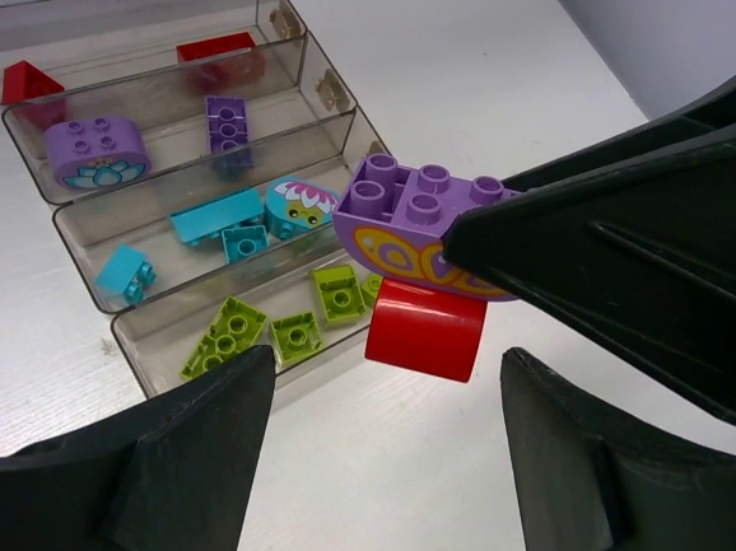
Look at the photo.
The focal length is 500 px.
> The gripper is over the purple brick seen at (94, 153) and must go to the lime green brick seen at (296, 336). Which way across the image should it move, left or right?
right
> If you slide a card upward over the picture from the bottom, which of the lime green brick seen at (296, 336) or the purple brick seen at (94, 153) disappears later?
the purple brick
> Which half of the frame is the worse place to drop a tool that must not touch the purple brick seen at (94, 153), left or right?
left
